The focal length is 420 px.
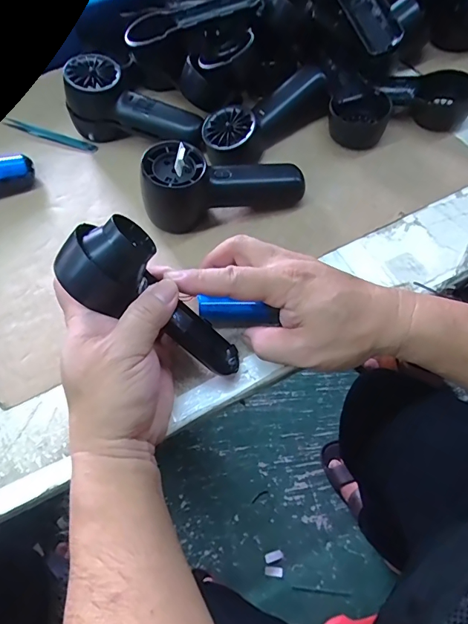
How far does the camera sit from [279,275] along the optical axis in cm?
29.2

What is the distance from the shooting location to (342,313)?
28.7 centimetres

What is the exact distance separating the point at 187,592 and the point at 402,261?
306 millimetres

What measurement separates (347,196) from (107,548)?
1.162 feet

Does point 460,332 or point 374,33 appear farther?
point 374,33

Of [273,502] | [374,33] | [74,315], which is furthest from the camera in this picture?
[273,502]

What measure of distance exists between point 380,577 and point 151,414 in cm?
82.9

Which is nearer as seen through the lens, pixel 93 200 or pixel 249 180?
pixel 249 180

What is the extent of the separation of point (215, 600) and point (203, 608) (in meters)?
0.253

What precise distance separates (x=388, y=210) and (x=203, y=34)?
29.5 cm

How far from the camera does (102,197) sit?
0.438 meters

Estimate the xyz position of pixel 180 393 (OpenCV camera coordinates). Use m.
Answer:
(-0.043, 0.064, 0.335)

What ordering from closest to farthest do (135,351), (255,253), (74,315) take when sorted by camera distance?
(135,351), (74,315), (255,253)

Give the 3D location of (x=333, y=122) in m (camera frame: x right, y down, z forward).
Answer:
(0.104, -0.198, 0.443)

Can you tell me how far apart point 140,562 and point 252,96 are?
48.3cm

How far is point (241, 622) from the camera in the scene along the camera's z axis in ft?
1.434

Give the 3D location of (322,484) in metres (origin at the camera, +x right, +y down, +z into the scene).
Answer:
(0.201, 0.393, 0.965)

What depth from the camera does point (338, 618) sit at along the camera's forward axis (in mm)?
819

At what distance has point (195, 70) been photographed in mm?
435

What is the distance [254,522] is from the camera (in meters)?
0.938

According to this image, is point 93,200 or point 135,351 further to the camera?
point 93,200

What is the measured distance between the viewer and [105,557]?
0.744 feet

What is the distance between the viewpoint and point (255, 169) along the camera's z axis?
0.401 m
